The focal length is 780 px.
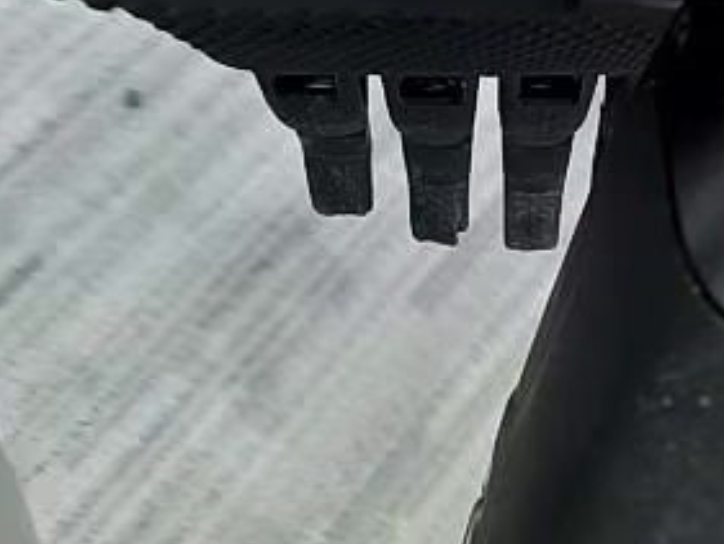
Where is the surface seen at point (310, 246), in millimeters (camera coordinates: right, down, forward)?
(-37, -20, 604)

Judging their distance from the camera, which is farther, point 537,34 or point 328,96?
point 328,96

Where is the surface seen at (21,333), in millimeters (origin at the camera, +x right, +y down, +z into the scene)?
(-218, 38, 571)

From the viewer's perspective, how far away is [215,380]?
1.925ft

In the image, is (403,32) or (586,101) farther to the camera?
(586,101)

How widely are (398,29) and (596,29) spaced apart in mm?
19

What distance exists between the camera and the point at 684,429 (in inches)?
2.34

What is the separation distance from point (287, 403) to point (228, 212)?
0.474 feet

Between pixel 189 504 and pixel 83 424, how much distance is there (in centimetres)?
8.8

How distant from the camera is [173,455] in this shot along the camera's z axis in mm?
579

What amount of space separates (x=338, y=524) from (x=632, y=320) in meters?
0.56

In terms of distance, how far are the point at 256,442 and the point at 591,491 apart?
0.54m

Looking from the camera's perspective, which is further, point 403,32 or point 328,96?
point 328,96

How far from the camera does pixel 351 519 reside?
594 mm

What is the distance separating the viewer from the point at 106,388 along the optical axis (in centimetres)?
57.6

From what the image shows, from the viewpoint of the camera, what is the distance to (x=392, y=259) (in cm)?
61.3

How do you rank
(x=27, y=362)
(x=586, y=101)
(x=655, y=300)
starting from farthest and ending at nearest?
(x=27, y=362)
(x=586, y=101)
(x=655, y=300)

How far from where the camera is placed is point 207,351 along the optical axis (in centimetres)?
58.7

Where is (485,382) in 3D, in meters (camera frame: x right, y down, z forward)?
(0.098, 0.088, 0.618)

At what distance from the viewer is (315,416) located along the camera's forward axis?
595mm

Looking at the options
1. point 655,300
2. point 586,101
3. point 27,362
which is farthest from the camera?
point 27,362

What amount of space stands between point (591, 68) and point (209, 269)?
53.3cm

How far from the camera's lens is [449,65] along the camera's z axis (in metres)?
0.08
